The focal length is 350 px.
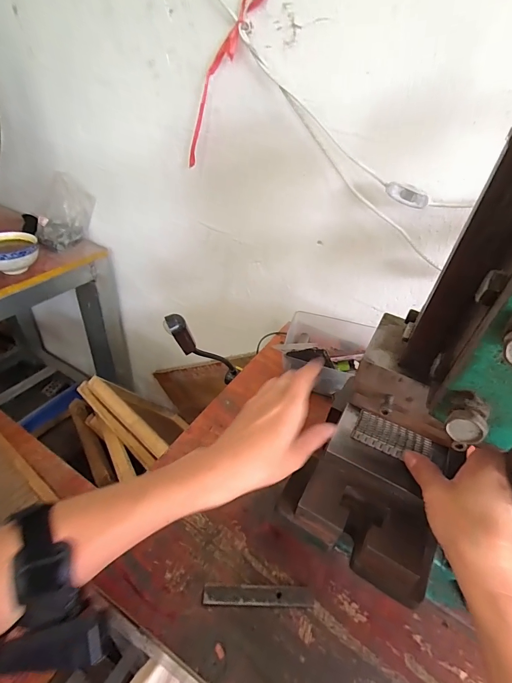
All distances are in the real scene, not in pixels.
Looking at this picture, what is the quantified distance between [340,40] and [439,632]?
2.179ft

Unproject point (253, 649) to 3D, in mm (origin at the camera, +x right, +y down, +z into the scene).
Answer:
(-2, 262, 295)

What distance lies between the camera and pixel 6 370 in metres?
1.322

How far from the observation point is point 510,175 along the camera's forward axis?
174 millimetres

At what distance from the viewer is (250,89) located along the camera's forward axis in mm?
515

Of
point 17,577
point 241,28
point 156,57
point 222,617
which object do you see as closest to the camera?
point 17,577

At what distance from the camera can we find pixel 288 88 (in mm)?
482

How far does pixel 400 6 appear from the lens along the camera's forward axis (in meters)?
0.400

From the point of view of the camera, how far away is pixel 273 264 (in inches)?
26.19

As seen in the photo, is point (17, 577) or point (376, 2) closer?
point (17, 577)

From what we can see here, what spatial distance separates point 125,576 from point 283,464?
20.0 cm

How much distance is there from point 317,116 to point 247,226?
22.4cm

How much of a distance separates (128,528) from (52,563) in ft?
0.162

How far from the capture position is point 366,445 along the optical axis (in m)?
0.334

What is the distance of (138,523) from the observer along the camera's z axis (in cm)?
25.8

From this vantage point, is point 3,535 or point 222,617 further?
point 222,617

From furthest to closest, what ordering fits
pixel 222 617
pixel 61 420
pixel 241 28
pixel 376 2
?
pixel 61 420, pixel 241 28, pixel 376 2, pixel 222 617

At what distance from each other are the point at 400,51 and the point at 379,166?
0.403 feet

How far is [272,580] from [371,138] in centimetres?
53.8

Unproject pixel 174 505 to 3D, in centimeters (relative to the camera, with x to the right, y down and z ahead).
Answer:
(-6.2, 12.4, 26.2)

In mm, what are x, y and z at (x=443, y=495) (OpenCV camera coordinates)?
(138, 113, 254)

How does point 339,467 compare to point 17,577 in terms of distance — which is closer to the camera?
point 17,577

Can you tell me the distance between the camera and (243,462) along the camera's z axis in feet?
0.896
